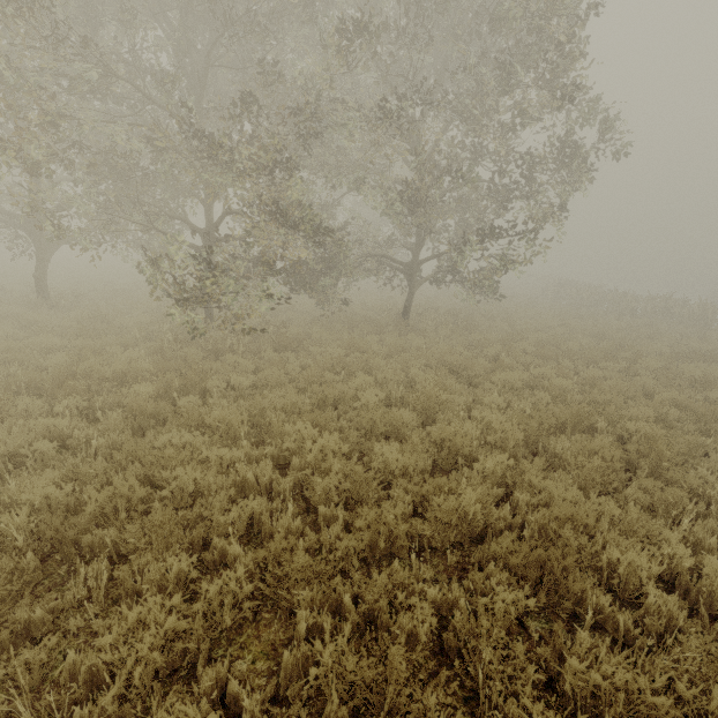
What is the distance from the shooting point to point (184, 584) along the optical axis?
362 centimetres

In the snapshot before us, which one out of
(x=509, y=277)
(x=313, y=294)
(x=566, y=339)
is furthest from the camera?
(x=509, y=277)

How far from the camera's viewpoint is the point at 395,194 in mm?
11446

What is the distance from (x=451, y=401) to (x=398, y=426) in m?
1.80

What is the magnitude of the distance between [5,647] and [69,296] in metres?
15.6

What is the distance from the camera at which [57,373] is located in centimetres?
695

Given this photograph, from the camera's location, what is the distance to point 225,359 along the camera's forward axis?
928 cm

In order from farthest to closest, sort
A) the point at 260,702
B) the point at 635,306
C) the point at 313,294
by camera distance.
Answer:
the point at 635,306 → the point at 313,294 → the point at 260,702

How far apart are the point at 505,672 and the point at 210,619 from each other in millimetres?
2370

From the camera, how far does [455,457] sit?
19.0ft

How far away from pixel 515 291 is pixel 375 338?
27.0m

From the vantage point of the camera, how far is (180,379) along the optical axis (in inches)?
298

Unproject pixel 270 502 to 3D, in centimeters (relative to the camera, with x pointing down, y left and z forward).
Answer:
(171, 105, 441)

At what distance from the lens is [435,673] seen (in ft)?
9.89

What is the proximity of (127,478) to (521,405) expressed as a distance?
6.80 metres

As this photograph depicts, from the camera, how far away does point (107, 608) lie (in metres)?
3.34

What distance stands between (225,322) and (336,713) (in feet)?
26.5

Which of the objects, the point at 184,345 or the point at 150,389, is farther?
the point at 184,345

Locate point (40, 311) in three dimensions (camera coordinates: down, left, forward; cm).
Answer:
(-158, 1052, 1228)

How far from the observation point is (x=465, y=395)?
7.88 meters

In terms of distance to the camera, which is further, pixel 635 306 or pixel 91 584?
pixel 635 306
